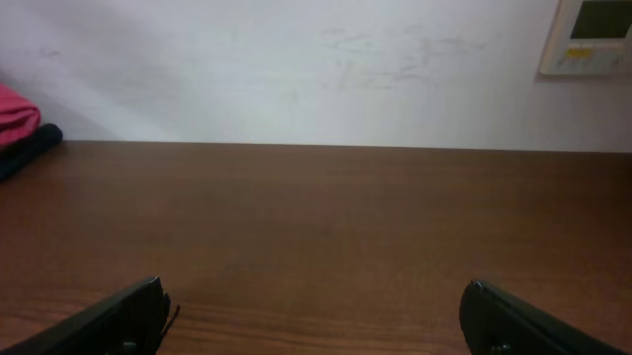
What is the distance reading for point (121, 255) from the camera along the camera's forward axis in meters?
0.359

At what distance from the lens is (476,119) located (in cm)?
57.8

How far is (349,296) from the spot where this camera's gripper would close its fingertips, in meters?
0.229

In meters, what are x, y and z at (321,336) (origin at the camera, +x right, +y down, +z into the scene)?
(0.007, 0.136, 0.270)

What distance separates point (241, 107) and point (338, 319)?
44.0cm

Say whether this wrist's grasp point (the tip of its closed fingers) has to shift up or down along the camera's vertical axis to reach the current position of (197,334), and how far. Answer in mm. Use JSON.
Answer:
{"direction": "down", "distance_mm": 101}

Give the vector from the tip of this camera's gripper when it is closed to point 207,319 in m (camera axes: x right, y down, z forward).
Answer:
(-0.094, 0.094, 0.190)

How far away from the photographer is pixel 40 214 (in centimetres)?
43.3

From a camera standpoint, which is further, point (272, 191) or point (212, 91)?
point (212, 91)

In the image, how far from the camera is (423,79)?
0.551m

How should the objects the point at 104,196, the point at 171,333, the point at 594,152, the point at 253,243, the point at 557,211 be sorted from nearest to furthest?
the point at 171,333
the point at 253,243
the point at 557,211
the point at 104,196
the point at 594,152

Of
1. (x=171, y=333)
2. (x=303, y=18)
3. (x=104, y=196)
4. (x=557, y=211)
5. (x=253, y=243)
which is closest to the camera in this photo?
(x=171, y=333)

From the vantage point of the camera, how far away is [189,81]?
58.7 centimetres

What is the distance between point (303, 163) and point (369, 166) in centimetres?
11.4

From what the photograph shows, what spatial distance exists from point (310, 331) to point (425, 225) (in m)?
0.205

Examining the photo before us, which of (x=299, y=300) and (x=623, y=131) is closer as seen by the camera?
(x=299, y=300)

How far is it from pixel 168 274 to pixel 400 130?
0.454m

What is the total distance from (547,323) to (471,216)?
0.386 meters

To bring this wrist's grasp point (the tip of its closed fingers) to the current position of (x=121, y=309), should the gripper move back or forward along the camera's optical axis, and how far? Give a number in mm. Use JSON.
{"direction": "back", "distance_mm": 21}

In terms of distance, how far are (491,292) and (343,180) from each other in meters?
0.420

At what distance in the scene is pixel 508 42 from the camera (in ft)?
1.678

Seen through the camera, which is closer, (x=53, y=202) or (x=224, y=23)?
(x=53, y=202)

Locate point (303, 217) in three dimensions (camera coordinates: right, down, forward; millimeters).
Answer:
(-12, 54, 421)

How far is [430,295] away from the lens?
0.307 meters

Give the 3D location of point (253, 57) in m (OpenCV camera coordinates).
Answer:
(-0.104, -0.207, 0.557)

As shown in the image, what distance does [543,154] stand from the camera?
58.0 cm

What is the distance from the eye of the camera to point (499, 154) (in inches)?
22.89
